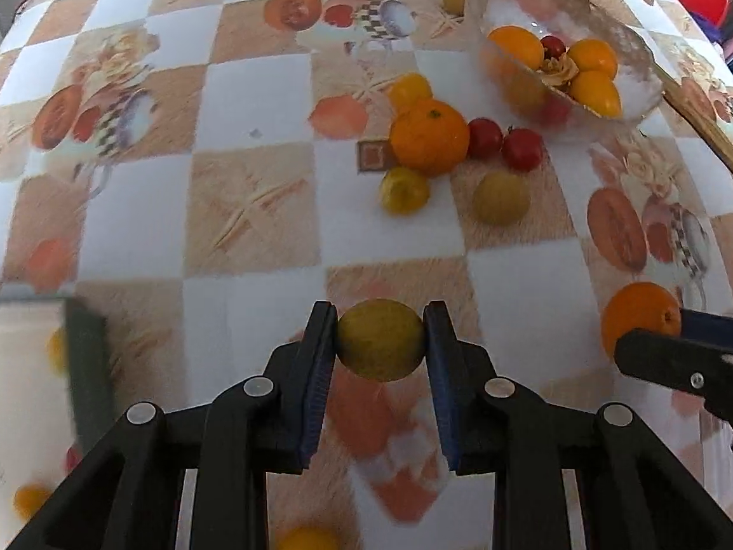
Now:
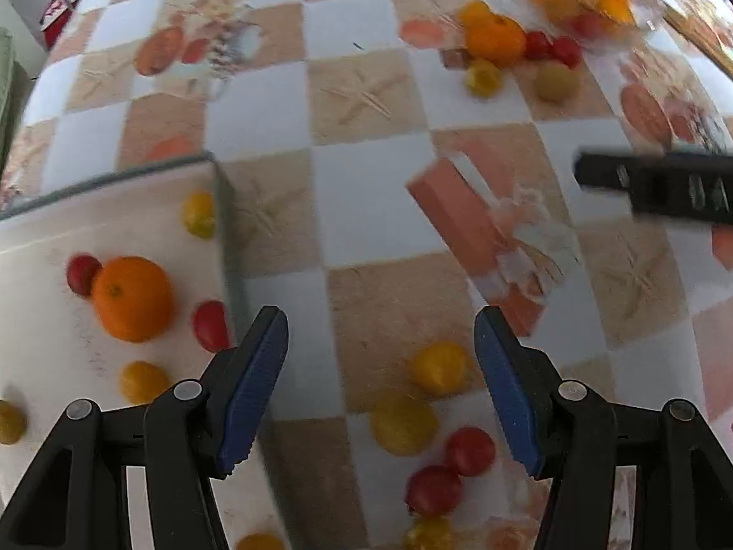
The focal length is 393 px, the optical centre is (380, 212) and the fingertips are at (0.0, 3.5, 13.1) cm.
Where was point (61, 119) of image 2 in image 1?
out of view
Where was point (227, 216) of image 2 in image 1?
[86, 364]
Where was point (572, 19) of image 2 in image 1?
[536, 106]
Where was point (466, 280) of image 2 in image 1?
[346, 464]
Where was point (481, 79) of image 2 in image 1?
[399, 193]
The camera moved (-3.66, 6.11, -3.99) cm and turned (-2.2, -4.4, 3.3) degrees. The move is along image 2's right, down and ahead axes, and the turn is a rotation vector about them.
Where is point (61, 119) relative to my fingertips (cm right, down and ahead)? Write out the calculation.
Match in image 1: out of view, so can't triangulate
Depth ≈ 20.7 cm
Right of the camera ≈ -22.9 cm
Down from the camera ≈ -6.7 cm
From the fingertips = (right, down, depth) − fingertips = (-22.9, -6.7, 20.7) − (0.0, 3.5, 13.1) = (-22.9, -10.2, 7.6) cm
Between the fingers? no
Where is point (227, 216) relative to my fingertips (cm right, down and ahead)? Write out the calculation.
Match in image 1: (86, 364)
Lens distortion: too large to triangulate
Depth ≈ 16.7 cm
Right of the camera ≈ -6.9 cm
Down from the camera ≈ 0.2 cm
From the fingertips = (right, down, depth) − fingertips = (-6.9, 0.2, 16.7) − (0.0, 3.5, 13.1) = (-6.9, -3.3, 3.6) cm
Between the fingers? no
